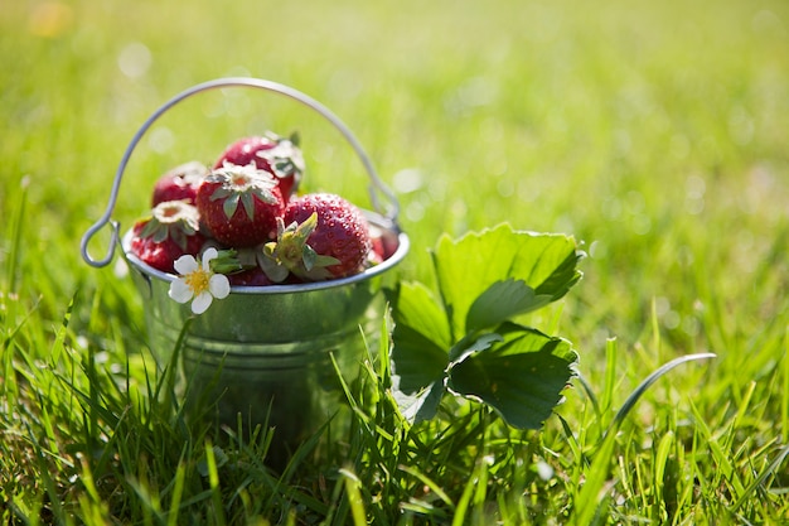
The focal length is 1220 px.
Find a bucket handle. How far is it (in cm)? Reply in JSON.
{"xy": [221, 85], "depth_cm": 45.5}
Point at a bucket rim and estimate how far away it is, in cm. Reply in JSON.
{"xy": [287, 286], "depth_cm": 40.8}
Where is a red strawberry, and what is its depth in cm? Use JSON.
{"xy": [319, 240], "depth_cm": 41.8}
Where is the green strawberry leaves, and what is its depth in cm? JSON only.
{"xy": [485, 326], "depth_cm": 43.3}
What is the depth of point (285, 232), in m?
0.408
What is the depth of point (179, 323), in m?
0.429
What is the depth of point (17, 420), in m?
0.440
